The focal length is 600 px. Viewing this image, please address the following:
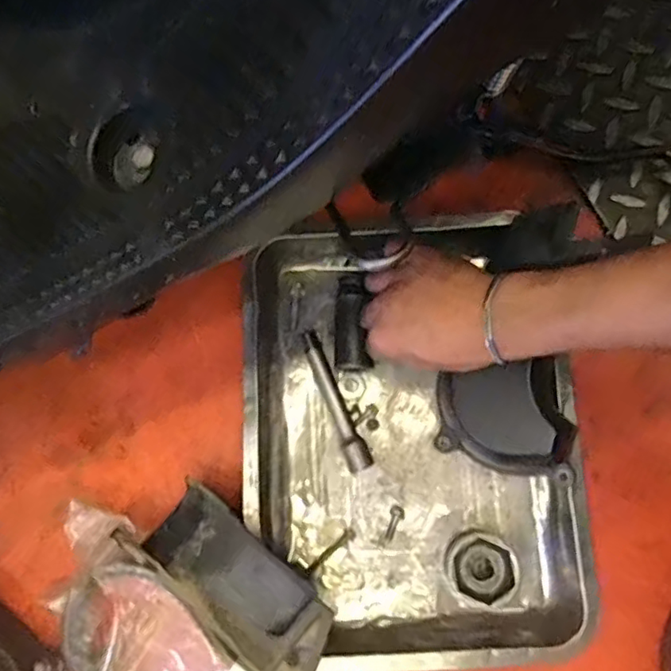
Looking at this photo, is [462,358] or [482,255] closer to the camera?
[462,358]

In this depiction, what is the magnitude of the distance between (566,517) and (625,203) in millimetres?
280

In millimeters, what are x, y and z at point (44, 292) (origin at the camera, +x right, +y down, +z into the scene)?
(-114, -17, 234)

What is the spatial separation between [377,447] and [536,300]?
0.650ft

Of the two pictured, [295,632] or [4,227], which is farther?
[295,632]

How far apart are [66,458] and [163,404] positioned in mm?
92

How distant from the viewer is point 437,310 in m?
0.399

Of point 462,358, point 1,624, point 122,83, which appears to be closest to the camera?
point 122,83

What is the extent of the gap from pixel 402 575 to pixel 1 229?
0.382 meters

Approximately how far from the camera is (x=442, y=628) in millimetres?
465

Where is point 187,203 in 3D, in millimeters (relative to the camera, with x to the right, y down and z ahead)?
(-54, -49, 218)

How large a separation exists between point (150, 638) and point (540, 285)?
39.8 centimetres

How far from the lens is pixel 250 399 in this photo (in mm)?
472

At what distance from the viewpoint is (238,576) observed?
1.452ft

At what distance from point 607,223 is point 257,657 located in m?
0.457

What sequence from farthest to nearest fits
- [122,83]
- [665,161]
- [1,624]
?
1. [665,161]
2. [1,624]
3. [122,83]

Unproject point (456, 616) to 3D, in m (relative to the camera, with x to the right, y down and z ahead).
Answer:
(0.096, 0.223, 0.473)

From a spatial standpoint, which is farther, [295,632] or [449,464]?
[449,464]

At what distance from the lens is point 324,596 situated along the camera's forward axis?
0.473 meters

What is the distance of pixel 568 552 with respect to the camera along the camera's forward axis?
0.457 meters

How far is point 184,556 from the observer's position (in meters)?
0.449

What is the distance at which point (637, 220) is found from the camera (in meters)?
0.532

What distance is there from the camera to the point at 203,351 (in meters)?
0.531
